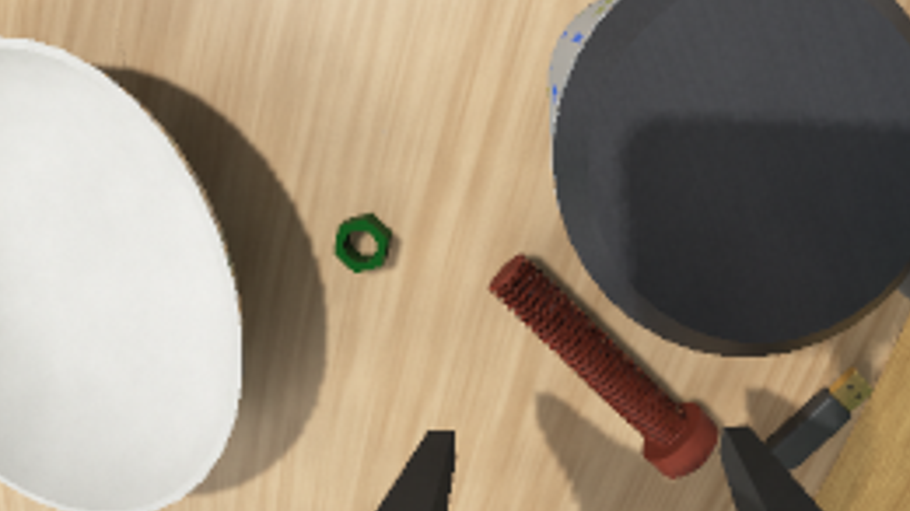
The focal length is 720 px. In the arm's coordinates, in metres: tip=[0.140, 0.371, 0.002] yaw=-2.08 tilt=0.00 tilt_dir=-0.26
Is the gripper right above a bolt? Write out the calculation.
Bolt: pixel (607, 369)
Going straight down, the gripper lands at: (581, 355)
Gap right in the image ≈ 0.008 m
Gap up in the image ≈ -0.005 m
Image right, in the arm's axes = (cos(yaw), sin(yaw)) = (cos(-2.08), sin(-2.08)) = (-0.487, -0.873)
Image up, in the arm's axes = (-sin(yaw), cos(yaw)) = (0.873, -0.487)
Move = gap right * image right + gap up * image up = 0.008 * (-0.487, -0.873) + (-0.005) * (0.873, -0.487) = (-0.008, -0.005) m
Target = tip + move = (0.140, 0.371) + (-0.008, -0.005) = (0.132, 0.366) m
Length of the move = sqrt((-0.008)^2 + (-0.005)^2) = 0.009 m
Lined up (within 0.02 m)? 0.009 < 0.02, so yes
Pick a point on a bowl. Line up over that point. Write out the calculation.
Bowl: pixel (54, 278)
Going straight down, the gripper lands at: (581, 355)
Gap right in the image ≈ -0.194 m
Gap up in the image ≈ 0.020 m
Image right, in the arm's axes = (cos(yaw), sin(yaw)) = (cos(-2.08), sin(-2.08)) = (-0.487, -0.873)
Image up, in the arm's axes = (-sin(yaw), cos(yaw)) = (0.873, -0.487)
Move = gap right * image right + gap up * image up = -0.194 * (-0.487, -0.873) + 0.020 * (0.873, -0.487) = (0.112, 0.160) m
Target = tip + move = (0.140, 0.371) + (0.112, 0.160) = (0.252, 0.531) m
Length of the move = sqrt(0.112^2 + 0.160^2) = 0.195 m
Lined up to begin with (within 0.02 m)? 0.195 >= 0.02, so no
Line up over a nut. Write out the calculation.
Nut: pixel (351, 253)
Going straight down, the gripper lands at: (581, 355)
Gap right in the image ≈ -0.072 m
Gap up in the image ≈ 0.029 m
Image right, in the arm's axes = (cos(yaw), sin(yaw)) = (cos(-2.08), sin(-2.08)) = (-0.487, -0.873)
Image up, in the arm's axes = (-sin(yaw), cos(yaw)) = (0.873, -0.487)
Move = gap right * image right + gap up * image up = -0.072 * (-0.487, -0.873) + 0.029 * (0.873, -0.487) = (0.060, 0.049) m
Target = tip + move = (0.140, 0.371) + (0.060, 0.049) = (0.200, 0.420) m
Length of the move = sqrt(0.060^2 + 0.049^2) = 0.077 m
Lined up to begin with (within 0.02 m)? 0.077 >= 0.02, so no
